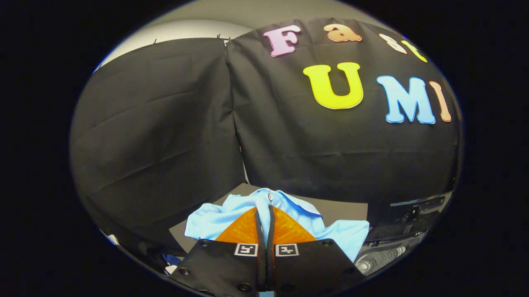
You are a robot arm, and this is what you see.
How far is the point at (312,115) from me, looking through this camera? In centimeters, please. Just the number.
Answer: 70.2
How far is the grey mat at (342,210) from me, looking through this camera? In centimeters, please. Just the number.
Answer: 24.3
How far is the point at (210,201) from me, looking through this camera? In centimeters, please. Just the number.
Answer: 74.3
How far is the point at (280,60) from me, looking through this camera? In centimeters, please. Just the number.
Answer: 62.8
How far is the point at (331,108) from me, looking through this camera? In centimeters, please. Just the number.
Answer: 64.2
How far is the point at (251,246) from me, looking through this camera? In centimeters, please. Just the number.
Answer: 6.3
